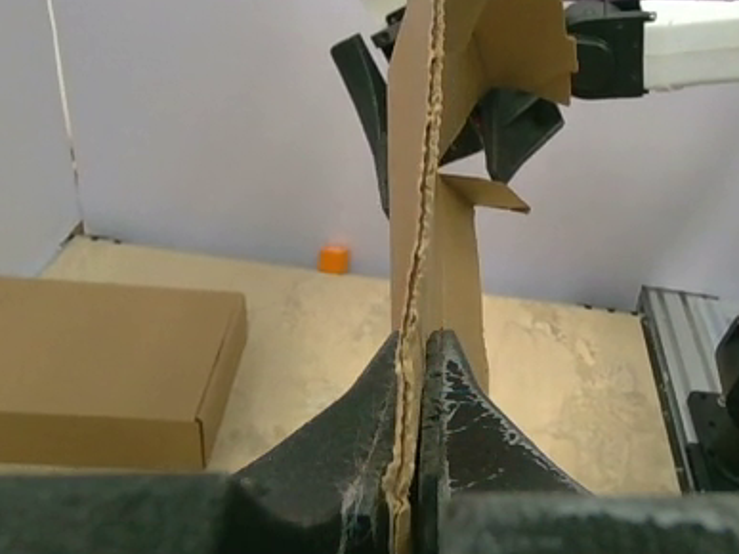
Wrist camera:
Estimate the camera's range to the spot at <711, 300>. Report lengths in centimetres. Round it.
It's 92 cm away.
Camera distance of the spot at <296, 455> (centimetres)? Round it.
It's 9 cm away.
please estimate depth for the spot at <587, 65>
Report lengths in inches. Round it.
Roughly 19 in.
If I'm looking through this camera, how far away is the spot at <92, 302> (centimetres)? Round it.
Roughly 76 cm.
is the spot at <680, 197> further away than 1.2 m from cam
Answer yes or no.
no
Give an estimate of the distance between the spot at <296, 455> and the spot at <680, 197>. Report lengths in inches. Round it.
Somewhere around 34 in.
